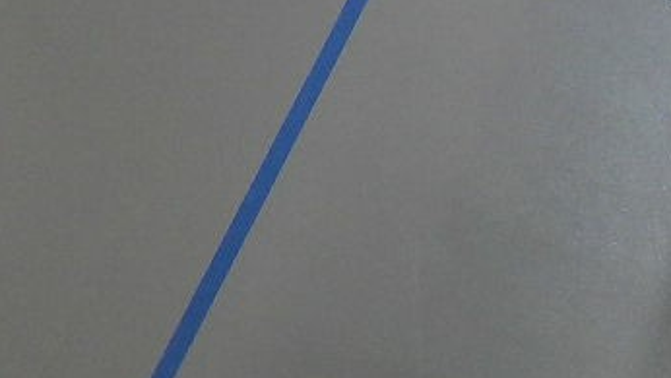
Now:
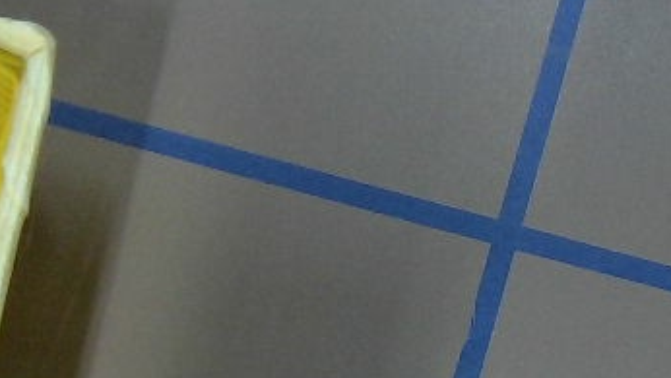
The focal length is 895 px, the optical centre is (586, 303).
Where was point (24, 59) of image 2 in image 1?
out of view
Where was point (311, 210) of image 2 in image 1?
out of view
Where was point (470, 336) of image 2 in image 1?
out of view
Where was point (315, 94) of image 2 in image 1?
out of view
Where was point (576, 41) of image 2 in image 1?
out of view
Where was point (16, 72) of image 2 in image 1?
out of view
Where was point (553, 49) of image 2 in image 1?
out of view
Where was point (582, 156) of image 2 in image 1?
out of view
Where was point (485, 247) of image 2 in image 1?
out of view
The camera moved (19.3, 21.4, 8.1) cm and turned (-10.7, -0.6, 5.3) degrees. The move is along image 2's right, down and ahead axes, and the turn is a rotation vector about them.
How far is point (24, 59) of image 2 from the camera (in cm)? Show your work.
In image 1: out of view, so can't triangulate
Depth by eye ≈ 27.7 cm
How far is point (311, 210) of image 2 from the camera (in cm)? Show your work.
In image 1: out of view, so can't triangulate
Depth by eye ≈ 35.6 cm
